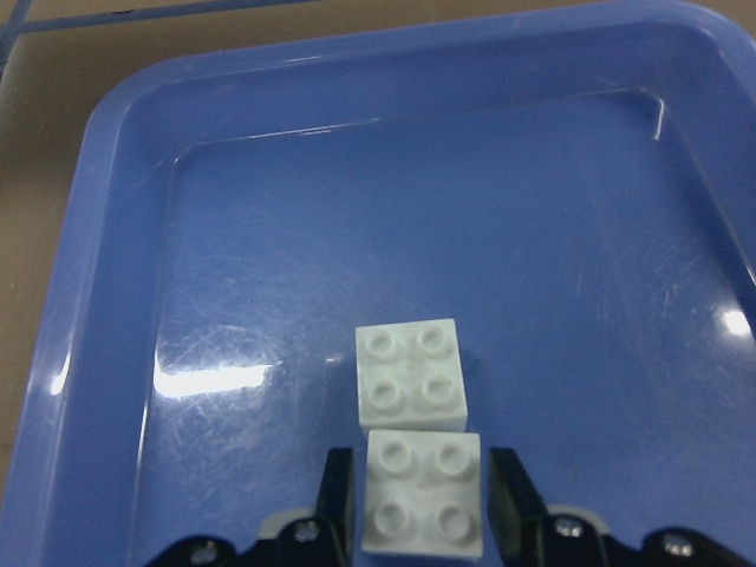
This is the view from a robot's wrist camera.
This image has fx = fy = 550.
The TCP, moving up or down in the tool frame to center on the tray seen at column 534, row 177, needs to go 9 centimetres up.
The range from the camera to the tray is 23 centimetres.
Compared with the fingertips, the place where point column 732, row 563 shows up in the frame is lower.
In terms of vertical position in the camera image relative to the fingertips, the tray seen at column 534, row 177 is further up.
